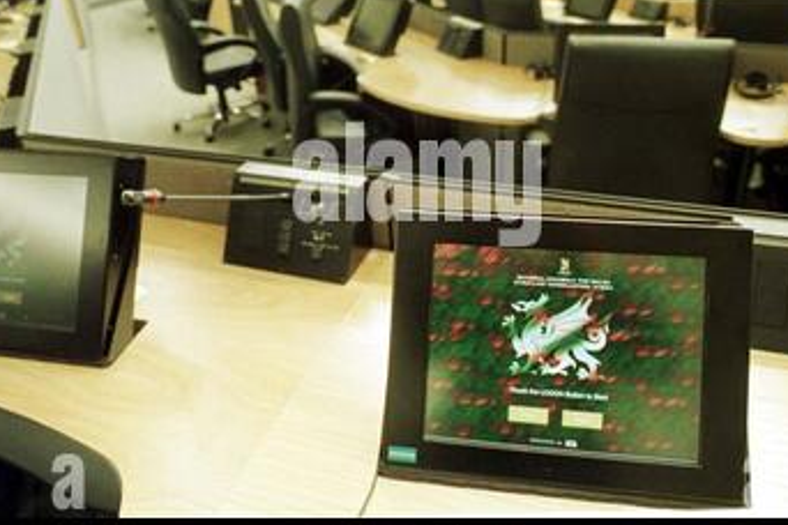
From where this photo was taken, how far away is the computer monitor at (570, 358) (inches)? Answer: The depth is 35.6 inches.
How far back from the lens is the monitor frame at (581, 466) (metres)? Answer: 0.882 metres from the camera.
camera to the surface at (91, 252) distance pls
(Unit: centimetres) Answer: Its depth is about 110.7 centimetres.
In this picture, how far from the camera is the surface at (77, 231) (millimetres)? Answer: 1116 millimetres from the camera.
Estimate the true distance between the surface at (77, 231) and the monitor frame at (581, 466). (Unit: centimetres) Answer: About 76.5 centimetres, straight-line.
